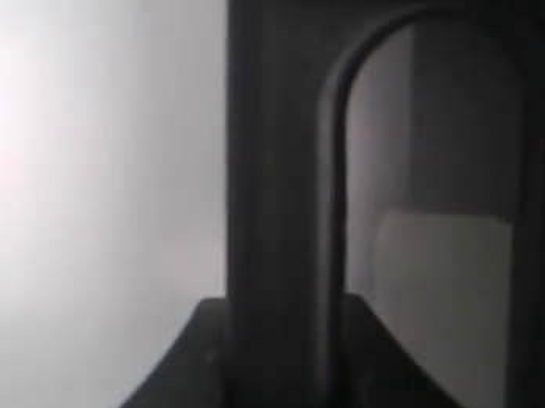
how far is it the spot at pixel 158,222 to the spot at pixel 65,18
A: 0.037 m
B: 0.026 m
A
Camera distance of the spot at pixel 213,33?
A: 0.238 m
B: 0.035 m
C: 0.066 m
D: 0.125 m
D
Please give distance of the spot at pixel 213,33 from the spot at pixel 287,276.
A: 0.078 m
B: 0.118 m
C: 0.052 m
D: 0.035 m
C
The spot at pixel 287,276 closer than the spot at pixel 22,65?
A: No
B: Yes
B
